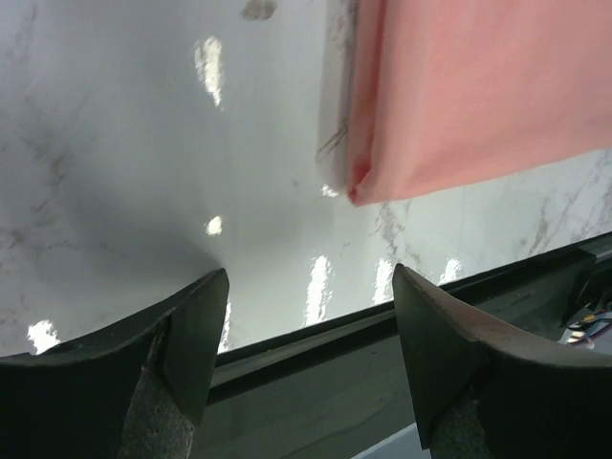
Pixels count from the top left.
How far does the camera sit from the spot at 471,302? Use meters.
0.272 meters
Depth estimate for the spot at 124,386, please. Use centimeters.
7.0 centimeters
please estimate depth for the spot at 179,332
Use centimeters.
9.9 centimeters
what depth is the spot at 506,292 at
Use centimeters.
29.7 centimeters
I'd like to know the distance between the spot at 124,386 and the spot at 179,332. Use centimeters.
2.8 centimeters
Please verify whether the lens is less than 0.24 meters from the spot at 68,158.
yes
